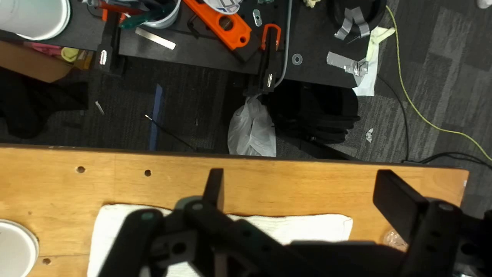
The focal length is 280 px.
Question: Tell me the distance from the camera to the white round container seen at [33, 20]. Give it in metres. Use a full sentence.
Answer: The range from the camera to the white round container seen at [33, 20] is 0.326 metres.

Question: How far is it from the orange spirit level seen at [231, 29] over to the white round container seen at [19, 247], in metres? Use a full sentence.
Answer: The white round container seen at [19, 247] lies at a distance from the orange spirit level seen at [231, 29] of about 0.389 metres.

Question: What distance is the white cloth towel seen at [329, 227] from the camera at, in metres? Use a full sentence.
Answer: The picture puts the white cloth towel seen at [329, 227] at a depth of 0.460 metres.

